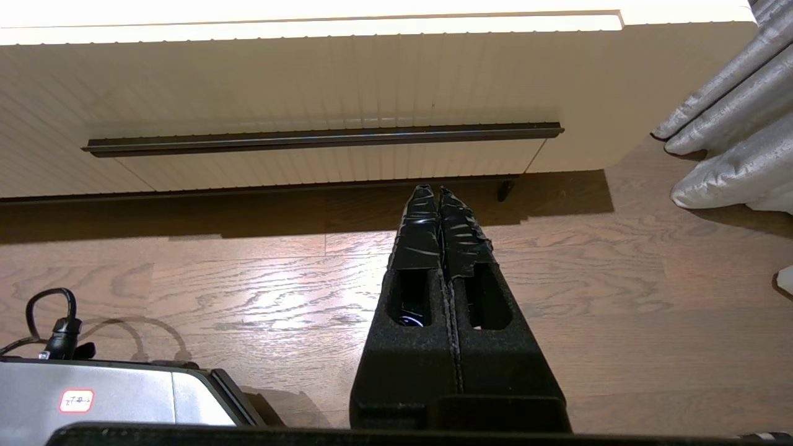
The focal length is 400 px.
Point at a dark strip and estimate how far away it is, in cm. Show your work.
Position in the image: (114, 147)
Opposite edges: (82, 149), (563, 129)
Span in pixels = sqrt((563 - 82)**2 + (149 - 129)**2) = 481 px
True span ~ 58.7 cm
Depth = focal length * true span / span in pixels = 400 * 58.7 / 481 = 48.8 cm
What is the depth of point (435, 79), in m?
0.416
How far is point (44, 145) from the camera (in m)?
0.490
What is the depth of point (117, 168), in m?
0.555
